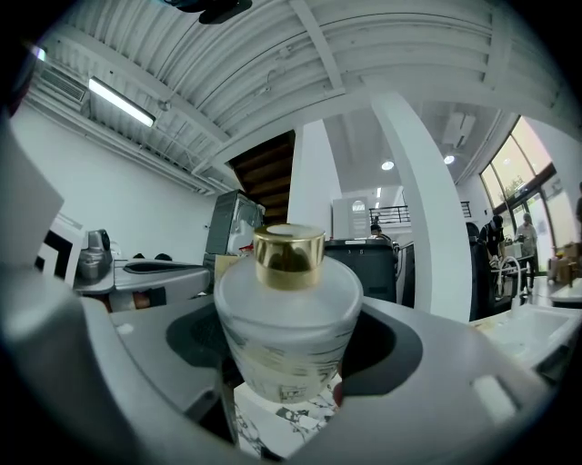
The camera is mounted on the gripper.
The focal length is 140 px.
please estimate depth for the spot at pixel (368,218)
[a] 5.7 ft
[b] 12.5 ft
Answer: [a] 5.7 ft
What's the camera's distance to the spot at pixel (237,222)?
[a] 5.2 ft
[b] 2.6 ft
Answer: [a] 5.2 ft
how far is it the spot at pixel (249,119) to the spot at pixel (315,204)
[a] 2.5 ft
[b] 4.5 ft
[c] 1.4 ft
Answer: [b] 4.5 ft
